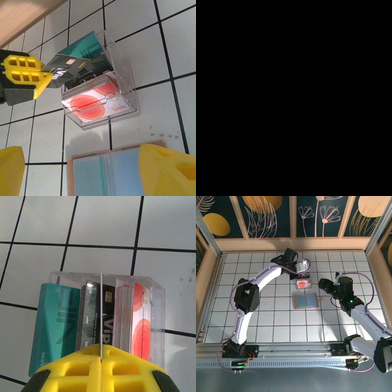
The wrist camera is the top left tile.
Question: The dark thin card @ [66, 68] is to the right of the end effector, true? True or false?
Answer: False.

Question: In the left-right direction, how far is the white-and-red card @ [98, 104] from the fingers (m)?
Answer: 0.030 m to the right.

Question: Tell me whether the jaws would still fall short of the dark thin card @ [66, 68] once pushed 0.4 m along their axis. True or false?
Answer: False.

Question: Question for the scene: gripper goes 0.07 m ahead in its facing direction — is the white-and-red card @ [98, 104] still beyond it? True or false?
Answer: True.

